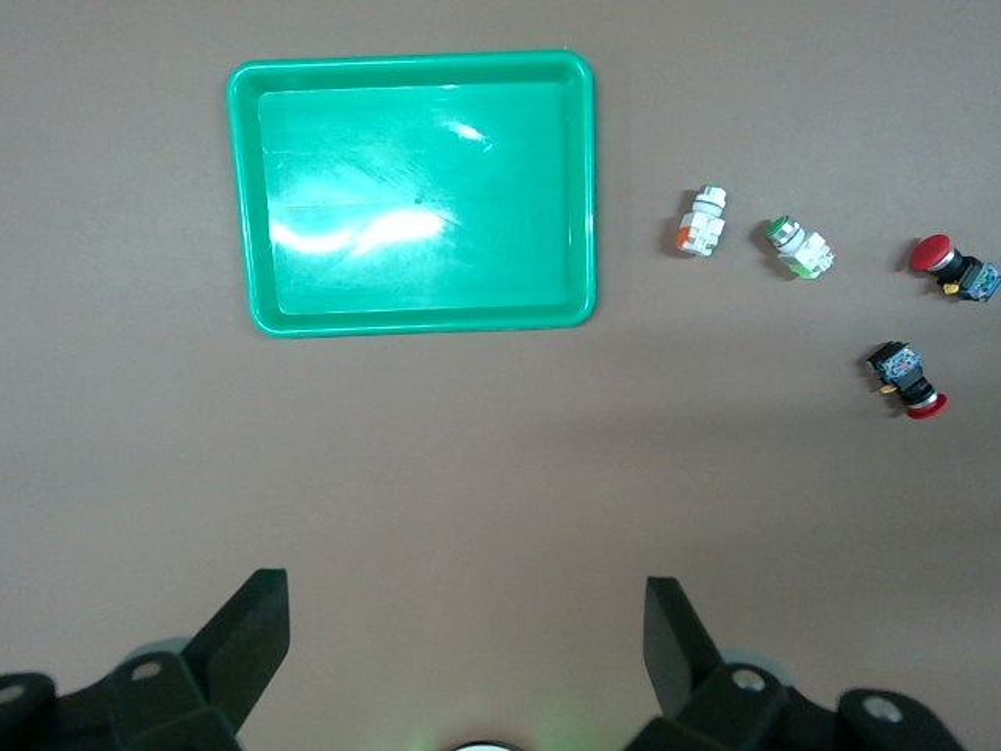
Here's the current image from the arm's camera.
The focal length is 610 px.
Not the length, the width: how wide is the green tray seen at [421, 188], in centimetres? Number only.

34.0

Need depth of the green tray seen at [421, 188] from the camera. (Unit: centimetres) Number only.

59.1

